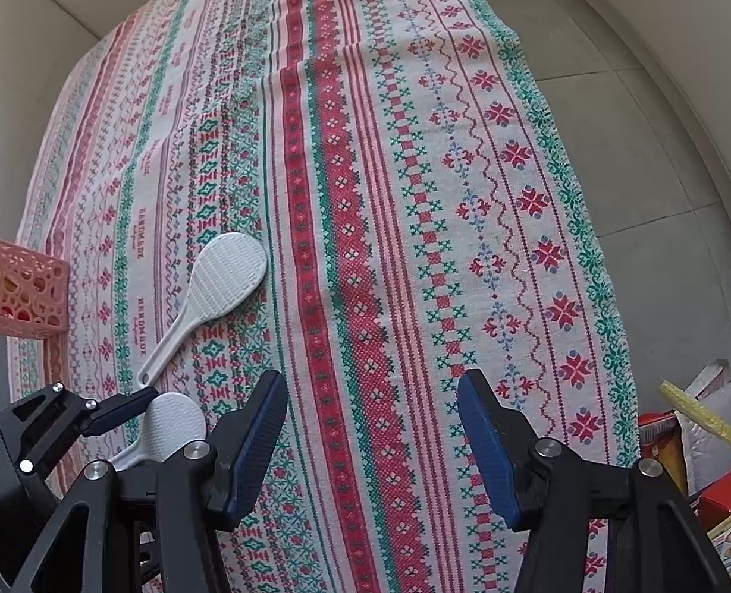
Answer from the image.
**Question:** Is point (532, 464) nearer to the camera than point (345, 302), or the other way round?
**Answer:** point (532, 464)

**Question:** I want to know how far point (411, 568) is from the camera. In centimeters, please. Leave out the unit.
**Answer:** 15.7

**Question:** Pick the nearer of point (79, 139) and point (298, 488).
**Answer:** point (298, 488)

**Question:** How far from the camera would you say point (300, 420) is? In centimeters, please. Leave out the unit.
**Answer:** 18.6

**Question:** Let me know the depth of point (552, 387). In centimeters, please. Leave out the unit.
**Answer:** 15.4

